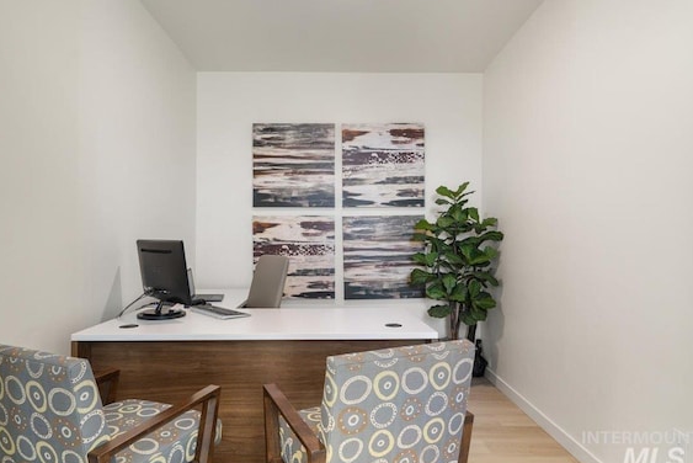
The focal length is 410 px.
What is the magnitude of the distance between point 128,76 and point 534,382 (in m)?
3.56

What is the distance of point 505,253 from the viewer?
11.7ft

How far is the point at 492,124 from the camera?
3.97m

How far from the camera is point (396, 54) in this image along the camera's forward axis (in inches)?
150

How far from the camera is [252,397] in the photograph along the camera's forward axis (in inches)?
80.1

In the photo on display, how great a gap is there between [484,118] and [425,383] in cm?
354

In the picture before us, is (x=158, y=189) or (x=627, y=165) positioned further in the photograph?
(x=158, y=189)

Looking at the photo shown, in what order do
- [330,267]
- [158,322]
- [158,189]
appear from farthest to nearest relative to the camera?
[330,267]
[158,189]
[158,322]

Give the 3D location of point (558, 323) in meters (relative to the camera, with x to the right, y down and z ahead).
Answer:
(1.38, 0.60, 2.70)

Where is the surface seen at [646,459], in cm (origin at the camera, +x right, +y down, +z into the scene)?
(139, 106, 191)

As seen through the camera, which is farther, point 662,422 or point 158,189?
point 158,189

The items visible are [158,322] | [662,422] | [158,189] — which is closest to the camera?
[662,422]

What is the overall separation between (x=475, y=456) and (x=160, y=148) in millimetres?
3144

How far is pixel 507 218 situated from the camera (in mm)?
3558

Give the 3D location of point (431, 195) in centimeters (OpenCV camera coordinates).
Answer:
(86, -37, 423)

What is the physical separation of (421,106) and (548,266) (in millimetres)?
2166

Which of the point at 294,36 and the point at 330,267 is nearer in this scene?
the point at 294,36

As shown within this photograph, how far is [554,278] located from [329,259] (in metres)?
2.09

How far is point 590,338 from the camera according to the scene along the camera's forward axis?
7.76 ft

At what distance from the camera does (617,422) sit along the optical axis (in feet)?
6.97

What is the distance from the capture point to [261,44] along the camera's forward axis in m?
3.60

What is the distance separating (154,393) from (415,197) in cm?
297

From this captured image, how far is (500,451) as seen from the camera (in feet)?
8.25
